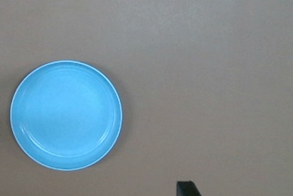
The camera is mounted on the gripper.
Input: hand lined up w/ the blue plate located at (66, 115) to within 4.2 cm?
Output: Nope
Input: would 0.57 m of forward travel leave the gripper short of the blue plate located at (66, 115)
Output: Nope
